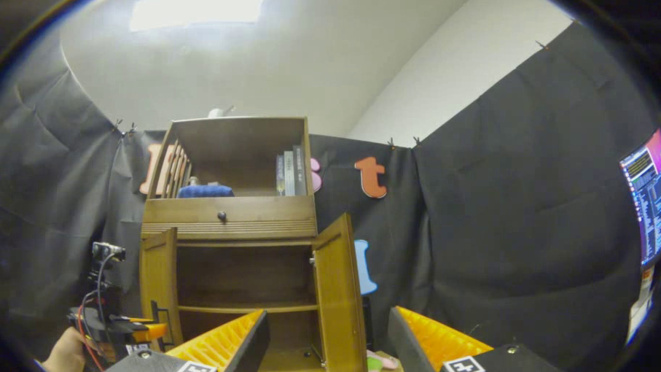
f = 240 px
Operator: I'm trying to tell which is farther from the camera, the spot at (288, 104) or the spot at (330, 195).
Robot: The spot at (288, 104)
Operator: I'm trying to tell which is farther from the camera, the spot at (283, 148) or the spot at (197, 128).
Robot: The spot at (283, 148)
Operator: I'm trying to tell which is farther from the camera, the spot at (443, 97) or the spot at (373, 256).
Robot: The spot at (443, 97)
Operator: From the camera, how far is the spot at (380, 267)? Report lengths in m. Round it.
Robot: ~1.07 m
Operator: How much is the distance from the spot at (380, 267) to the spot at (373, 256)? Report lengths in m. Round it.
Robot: ~0.07 m
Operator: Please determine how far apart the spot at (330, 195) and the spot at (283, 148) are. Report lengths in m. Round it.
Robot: ~0.37 m
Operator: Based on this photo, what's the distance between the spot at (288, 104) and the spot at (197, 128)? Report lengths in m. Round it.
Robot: ~1.95 m
